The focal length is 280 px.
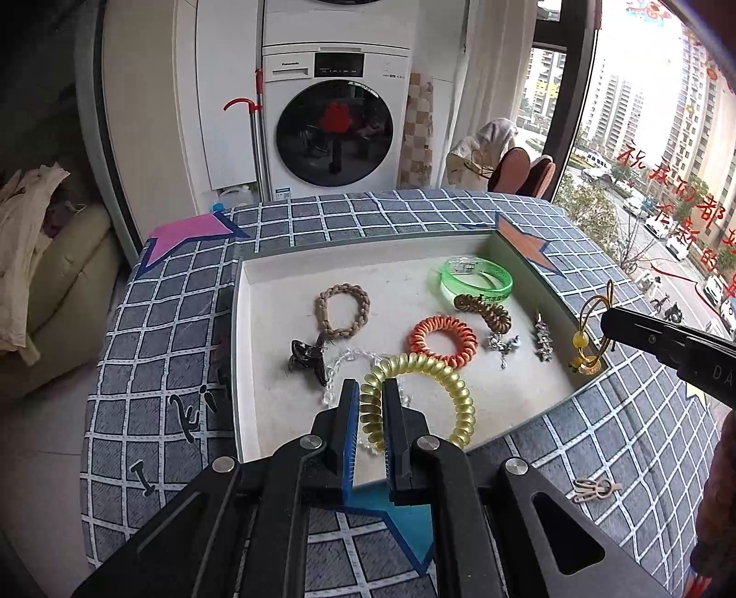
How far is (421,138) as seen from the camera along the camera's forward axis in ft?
3.832

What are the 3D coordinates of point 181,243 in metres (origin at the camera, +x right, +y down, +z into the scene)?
(-0.260, -0.098, 0.318)

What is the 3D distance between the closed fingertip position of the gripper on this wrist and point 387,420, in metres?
0.036

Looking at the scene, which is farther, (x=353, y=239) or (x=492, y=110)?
(x=492, y=110)

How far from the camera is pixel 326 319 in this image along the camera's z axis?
0.235 m

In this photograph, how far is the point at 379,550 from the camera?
0.128 meters

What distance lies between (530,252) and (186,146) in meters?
0.958

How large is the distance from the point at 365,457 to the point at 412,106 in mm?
1372

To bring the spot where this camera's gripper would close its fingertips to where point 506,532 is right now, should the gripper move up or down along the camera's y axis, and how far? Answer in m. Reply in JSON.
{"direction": "down", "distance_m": 0.020}

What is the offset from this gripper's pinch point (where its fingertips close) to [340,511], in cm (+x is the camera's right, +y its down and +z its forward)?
(-1.9, 8.7, 1.4)

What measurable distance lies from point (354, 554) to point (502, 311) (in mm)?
234

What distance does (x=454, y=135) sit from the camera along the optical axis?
104.6cm

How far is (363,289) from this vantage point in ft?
0.864

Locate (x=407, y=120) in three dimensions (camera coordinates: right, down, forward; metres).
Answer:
(0.170, -0.900, 1.085)

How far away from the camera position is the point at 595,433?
17.7cm

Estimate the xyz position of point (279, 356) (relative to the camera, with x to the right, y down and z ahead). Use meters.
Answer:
(-0.072, 0.033, 0.214)

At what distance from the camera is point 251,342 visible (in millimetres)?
221

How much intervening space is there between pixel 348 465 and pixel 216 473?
39 millimetres

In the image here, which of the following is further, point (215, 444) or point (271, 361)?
point (271, 361)

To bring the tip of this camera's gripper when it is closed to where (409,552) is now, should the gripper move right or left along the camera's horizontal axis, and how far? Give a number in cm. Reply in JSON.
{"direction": "right", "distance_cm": 2.3}

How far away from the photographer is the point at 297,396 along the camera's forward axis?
19.3cm

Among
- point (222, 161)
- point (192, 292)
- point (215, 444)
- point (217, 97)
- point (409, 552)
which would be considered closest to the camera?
point (409, 552)

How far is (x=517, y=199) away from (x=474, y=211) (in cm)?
14.9

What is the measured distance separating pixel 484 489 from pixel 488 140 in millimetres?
1074

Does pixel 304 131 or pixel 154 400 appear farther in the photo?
pixel 304 131

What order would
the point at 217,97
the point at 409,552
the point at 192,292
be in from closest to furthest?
the point at 409,552 → the point at 192,292 → the point at 217,97

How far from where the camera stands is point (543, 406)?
7.74 inches
